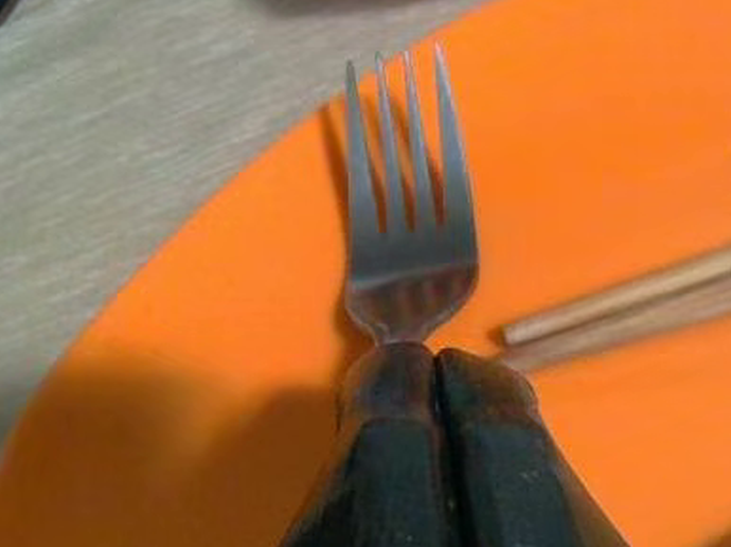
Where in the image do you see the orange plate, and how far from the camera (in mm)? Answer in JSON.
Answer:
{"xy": [665, 154], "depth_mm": 147}

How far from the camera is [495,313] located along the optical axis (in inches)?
5.39

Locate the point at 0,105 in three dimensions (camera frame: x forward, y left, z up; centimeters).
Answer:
(25.6, 11.9, 5.5)

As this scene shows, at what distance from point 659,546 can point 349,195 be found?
89mm

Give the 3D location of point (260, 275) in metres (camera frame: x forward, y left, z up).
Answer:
(0.152, 0.021, -0.001)

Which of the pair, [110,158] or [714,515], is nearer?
[714,515]

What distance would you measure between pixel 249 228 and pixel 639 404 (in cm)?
8.4

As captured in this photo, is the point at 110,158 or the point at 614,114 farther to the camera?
the point at 110,158

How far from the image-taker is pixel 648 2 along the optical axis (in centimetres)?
17.1

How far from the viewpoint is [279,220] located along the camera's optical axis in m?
0.159

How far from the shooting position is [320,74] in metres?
0.209

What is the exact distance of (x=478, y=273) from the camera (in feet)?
0.469

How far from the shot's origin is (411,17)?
8.43 inches

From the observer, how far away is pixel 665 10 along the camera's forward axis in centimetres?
16.8

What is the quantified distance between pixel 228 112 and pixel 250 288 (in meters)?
0.078

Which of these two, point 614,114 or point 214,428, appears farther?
point 614,114

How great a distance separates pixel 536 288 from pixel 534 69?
57 millimetres

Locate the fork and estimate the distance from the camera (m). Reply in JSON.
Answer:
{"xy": [404, 209], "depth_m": 0.158}

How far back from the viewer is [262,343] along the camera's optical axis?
0.144 meters
